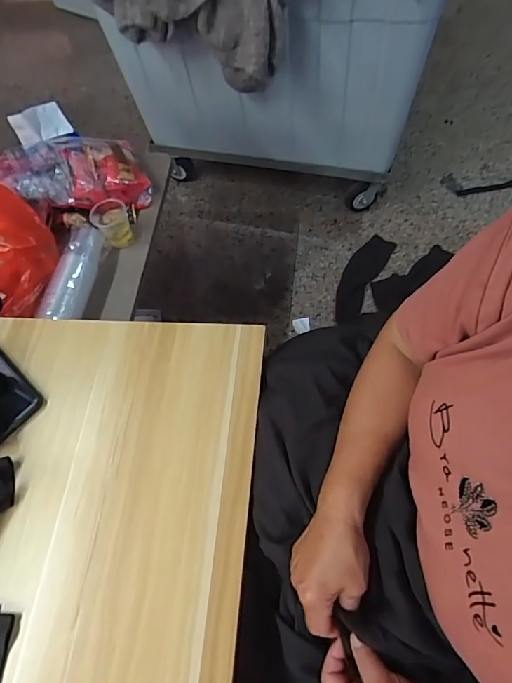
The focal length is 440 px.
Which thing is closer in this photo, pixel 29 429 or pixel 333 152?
pixel 29 429

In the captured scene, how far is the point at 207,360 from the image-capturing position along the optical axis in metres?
0.536

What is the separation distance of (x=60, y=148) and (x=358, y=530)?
0.830m

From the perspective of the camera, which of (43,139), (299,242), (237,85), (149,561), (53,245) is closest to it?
(149,561)

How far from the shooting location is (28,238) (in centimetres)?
74.0

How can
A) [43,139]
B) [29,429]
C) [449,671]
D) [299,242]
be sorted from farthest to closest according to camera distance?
1. [299,242]
2. [43,139]
3. [29,429]
4. [449,671]

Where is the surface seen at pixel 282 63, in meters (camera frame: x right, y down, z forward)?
(0.060, -0.630, 0.999)

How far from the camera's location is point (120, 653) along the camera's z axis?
407mm

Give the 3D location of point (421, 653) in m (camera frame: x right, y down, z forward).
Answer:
(0.138, 0.261, 0.369)

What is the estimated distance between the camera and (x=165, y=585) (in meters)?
0.432

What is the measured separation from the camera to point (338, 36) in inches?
39.35

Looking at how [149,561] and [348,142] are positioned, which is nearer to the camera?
[149,561]

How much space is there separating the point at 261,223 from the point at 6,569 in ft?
4.301

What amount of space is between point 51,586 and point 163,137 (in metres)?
1.310

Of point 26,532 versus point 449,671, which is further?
point 26,532

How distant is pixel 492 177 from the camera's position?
4.922 feet

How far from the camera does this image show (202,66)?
1.062m

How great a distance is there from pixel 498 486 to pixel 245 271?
1242mm

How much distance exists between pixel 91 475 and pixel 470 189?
149.7 centimetres

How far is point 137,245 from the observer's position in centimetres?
85.0

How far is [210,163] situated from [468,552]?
1.505 metres

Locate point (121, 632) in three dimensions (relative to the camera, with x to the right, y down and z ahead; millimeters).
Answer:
(-126, 273, 415)

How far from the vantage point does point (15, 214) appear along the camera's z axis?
744 mm
